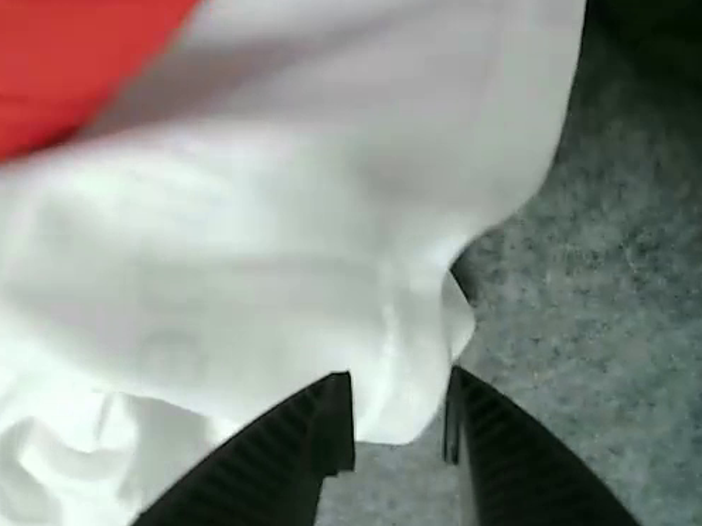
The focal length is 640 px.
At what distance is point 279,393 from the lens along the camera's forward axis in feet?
0.443

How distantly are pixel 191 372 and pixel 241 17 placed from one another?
88mm

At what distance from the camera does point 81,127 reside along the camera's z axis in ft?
0.436

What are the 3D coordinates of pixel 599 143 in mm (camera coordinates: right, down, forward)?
(68, -33, 172)

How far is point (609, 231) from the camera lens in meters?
0.179

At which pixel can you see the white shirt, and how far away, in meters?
[265,266], 0.137 meters

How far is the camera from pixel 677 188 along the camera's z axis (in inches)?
6.85

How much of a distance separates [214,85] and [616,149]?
107mm

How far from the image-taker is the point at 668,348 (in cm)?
18.9

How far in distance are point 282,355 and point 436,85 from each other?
0.068 m

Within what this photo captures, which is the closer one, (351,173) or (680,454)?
(351,173)

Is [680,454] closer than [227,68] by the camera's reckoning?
No

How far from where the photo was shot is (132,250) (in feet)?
0.415

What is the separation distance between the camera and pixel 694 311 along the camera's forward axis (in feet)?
0.607

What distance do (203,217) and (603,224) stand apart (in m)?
0.112

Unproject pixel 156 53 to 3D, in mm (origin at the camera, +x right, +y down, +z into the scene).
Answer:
(-37, -40, 126)

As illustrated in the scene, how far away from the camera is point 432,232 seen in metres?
0.148

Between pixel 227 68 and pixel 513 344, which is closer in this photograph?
pixel 227 68
